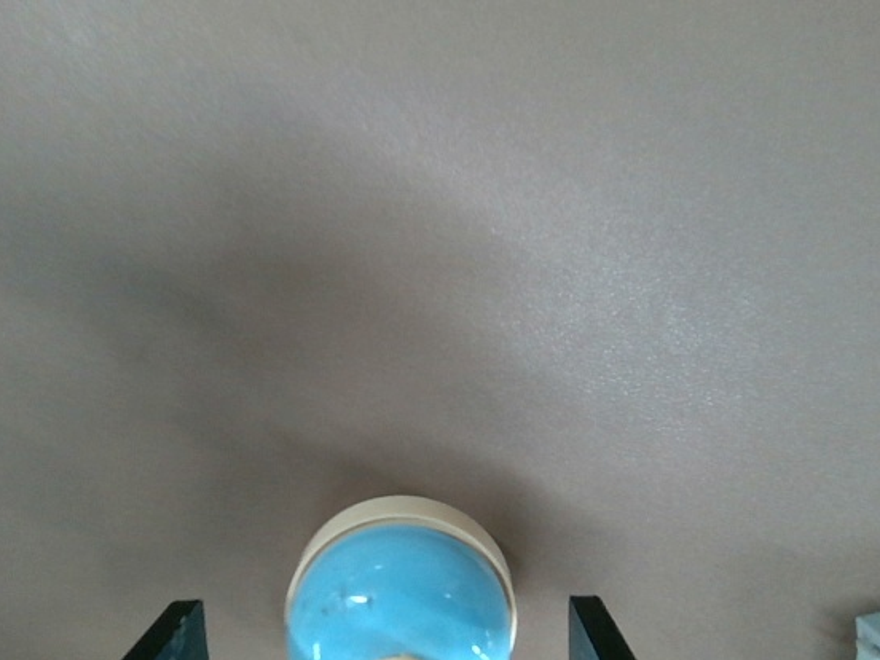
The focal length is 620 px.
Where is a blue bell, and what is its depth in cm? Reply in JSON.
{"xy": [402, 622], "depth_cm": 14.1}
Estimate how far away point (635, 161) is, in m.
0.16
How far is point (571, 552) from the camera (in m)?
0.17
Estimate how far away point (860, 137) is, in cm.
15.4
